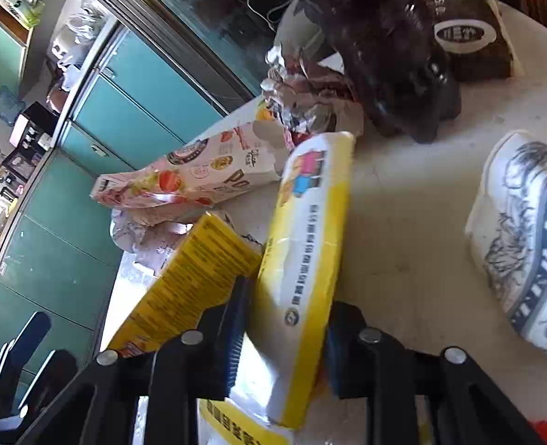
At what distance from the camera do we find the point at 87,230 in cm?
139.1

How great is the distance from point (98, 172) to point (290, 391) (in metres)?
1.65

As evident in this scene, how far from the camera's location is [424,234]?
12.7cm

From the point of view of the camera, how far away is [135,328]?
0.14 metres

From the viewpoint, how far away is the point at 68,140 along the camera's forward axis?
114.0 centimetres

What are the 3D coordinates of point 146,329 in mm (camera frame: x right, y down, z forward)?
(-72, 61, 141)

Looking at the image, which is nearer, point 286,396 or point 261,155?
point 286,396

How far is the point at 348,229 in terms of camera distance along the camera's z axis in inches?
6.23

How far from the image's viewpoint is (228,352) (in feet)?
0.26

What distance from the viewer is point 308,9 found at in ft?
0.37

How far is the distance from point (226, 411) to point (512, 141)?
0.533 ft

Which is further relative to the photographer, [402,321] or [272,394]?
[402,321]

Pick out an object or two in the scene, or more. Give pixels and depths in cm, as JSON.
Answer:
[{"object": "yellow-and-white tissue pack", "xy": [307, 221], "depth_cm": 10.5}, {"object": "brown packet", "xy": [468, 35], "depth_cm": 12.6}]

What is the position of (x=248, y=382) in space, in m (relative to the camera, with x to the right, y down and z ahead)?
(-0.010, 0.061, 0.097)

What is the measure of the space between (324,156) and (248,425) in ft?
0.37

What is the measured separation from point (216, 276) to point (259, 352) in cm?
5.3

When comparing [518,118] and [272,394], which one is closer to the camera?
[272,394]

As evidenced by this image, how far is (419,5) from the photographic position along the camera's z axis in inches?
3.64
